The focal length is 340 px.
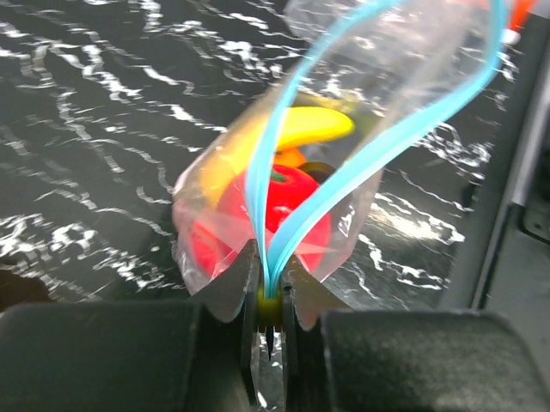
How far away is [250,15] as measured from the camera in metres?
0.469

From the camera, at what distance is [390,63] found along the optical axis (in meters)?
0.438

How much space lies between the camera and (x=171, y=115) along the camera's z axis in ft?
1.338

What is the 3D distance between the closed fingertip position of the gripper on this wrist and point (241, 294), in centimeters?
6.2

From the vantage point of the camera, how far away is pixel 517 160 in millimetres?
406

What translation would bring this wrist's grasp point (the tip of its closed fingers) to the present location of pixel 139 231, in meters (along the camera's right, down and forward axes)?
(-0.144, 0.004, 0.207)

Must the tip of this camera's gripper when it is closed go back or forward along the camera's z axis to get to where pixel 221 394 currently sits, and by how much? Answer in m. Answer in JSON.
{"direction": "back", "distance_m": 0.085}

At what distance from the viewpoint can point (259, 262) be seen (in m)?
0.125

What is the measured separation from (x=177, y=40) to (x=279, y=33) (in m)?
0.139

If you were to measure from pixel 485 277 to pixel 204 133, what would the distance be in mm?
352

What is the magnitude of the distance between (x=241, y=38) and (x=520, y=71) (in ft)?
1.258

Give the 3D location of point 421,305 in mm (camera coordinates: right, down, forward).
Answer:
(148, 99, 339)

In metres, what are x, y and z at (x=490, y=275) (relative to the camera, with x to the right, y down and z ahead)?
(0.228, 0.071, 0.353)

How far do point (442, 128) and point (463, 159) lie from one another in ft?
0.154

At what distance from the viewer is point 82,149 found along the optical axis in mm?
388

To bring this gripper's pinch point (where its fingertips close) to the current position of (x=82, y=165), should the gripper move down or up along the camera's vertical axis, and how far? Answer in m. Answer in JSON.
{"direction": "up", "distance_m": 0.070}

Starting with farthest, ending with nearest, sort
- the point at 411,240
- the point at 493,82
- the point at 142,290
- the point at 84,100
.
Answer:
the point at 493,82 > the point at 84,100 > the point at 411,240 > the point at 142,290

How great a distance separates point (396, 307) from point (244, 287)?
28.8cm

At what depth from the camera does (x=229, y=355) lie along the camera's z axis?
0.198 ft

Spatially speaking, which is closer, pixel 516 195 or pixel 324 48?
pixel 516 195

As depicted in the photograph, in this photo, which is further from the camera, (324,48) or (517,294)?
(324,48)

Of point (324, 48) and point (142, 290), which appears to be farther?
point (324, 48)

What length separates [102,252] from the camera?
1.138 feet

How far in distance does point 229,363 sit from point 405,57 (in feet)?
1.572

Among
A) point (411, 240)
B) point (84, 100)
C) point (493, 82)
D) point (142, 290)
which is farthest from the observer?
point (493, 82)

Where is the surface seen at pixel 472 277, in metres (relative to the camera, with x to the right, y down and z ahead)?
(0.208, 0.073, 0.352)

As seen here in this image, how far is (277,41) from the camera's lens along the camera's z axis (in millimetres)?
454
